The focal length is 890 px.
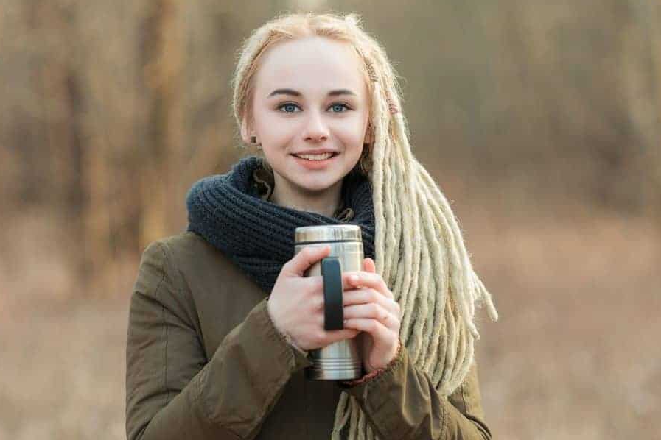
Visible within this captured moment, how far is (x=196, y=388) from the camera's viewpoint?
6.11 feet

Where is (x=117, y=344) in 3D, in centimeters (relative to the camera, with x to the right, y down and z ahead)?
(-203, 119, 851)

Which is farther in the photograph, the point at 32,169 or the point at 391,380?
the point at 32,169

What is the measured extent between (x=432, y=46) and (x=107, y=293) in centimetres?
1620

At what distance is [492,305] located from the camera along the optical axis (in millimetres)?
2228

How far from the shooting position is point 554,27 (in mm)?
20191

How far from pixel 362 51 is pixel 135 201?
9.81 metres

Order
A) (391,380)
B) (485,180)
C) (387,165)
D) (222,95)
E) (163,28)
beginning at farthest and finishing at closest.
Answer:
(485,180) > (222,95) > (163,28) > (387,165) > (391,380)

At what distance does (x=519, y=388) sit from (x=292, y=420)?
17.8ft

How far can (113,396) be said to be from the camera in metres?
6.47

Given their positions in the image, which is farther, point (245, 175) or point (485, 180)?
point (485, 180)

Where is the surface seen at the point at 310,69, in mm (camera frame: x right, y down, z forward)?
(-46, -352, 2093)

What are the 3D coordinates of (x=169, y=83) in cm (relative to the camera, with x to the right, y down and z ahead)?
(-184, -156, 1024)

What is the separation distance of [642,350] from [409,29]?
18.5 meters

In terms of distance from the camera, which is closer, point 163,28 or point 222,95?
point 163,28

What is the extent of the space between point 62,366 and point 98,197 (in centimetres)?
475

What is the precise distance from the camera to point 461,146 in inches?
964

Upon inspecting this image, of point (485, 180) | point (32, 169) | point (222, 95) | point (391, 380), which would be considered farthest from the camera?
point (485, 180)

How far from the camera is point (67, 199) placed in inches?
475

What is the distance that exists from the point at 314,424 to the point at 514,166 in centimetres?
1977

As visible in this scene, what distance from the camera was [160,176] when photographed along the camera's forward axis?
1071 cm

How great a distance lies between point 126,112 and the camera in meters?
11.3

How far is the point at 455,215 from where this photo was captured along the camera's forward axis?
2.31m
